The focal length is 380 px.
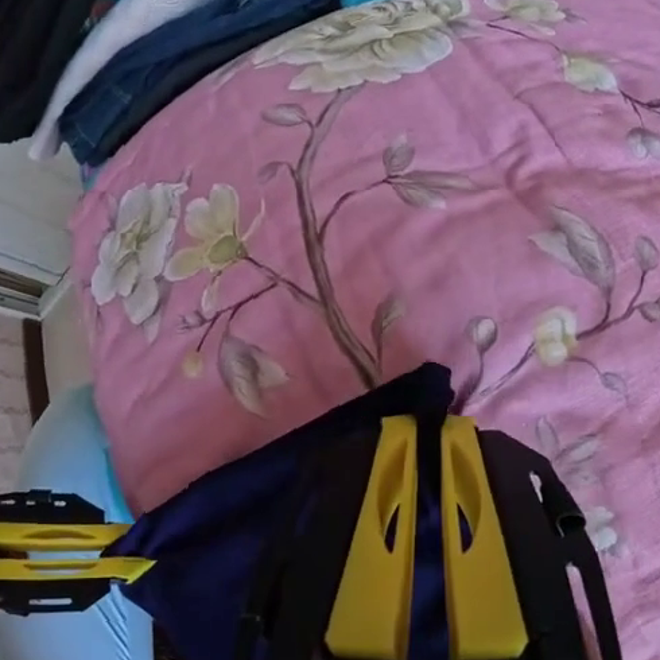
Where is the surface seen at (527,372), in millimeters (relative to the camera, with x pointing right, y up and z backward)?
(101, -19, -177)

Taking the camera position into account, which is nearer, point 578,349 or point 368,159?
point 578,349

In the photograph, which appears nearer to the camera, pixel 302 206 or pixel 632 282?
pixel 632 282

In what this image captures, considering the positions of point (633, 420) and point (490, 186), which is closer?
point (633, 420)

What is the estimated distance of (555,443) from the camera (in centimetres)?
16.3

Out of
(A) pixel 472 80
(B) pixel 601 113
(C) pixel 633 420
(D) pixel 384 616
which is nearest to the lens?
(D) pixel 384 616

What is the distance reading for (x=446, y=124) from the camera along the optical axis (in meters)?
0.237

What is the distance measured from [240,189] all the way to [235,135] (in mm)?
60

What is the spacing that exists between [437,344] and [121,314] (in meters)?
0.251

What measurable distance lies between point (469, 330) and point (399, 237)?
0.069m

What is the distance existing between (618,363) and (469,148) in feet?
0.534

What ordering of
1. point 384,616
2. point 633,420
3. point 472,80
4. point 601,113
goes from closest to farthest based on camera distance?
point 384,616
point 633,420
point 601,113
point 472,80

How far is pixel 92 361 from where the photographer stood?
0.322 meters

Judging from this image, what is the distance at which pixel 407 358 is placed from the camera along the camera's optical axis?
0.200 metres

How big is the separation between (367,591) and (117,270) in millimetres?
332

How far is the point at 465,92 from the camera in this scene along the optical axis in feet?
0.792

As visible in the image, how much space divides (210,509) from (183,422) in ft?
0.205

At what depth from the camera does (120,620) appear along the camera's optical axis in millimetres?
302

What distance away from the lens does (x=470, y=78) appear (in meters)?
0.244

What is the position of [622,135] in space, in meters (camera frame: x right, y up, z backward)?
(0.183, 0.146, -0.192)

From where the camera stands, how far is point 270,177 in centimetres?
26.0

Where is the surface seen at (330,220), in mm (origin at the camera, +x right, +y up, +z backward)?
(-1, 68, -235)

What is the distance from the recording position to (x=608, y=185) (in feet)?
0.615
